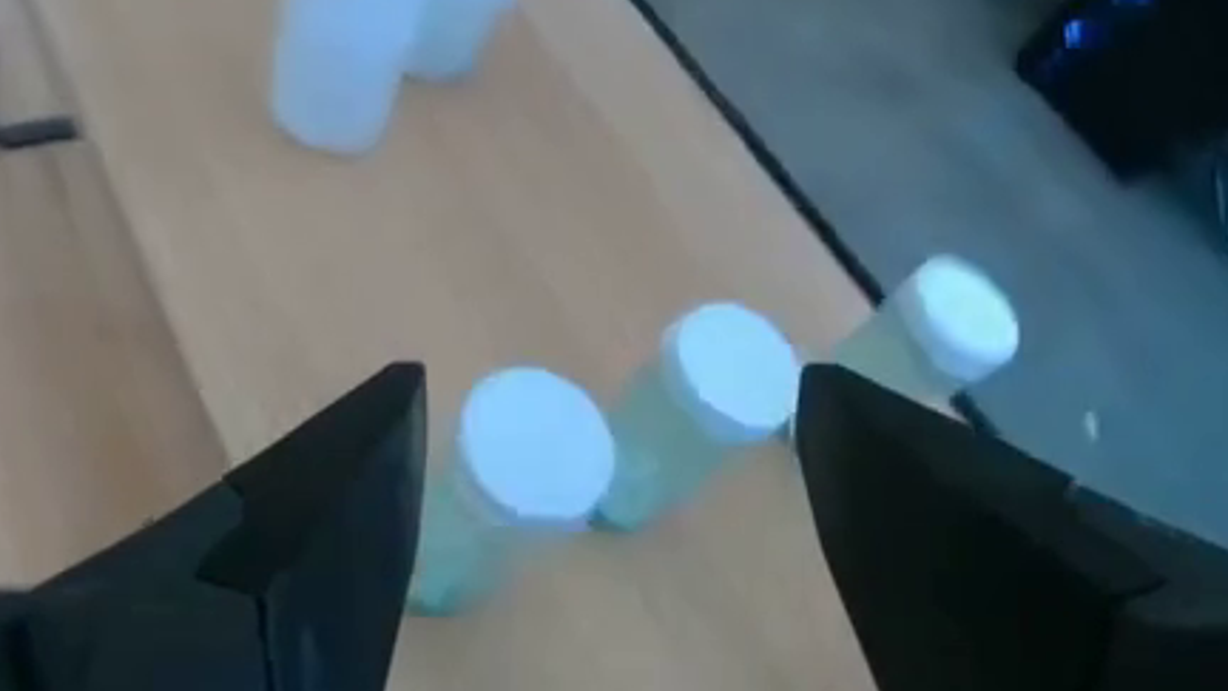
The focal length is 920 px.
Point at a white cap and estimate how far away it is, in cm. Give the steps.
Pixel: (532, 447)
Endpoints: (469, 392), (600, 496)
Apparent size = sqrt((600 - 469)^2 + (496 - 392)^2) = 167 px
Real size: about 2.7 cm
Distance from the camera = focal length * real size / apparent size = 920 * 2.7 / 167 = 14.9 cm
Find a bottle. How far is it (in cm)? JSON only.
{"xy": [709, 396], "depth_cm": 16.7}
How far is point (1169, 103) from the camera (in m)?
2.294
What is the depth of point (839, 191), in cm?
193.5
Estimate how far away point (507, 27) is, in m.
0.306
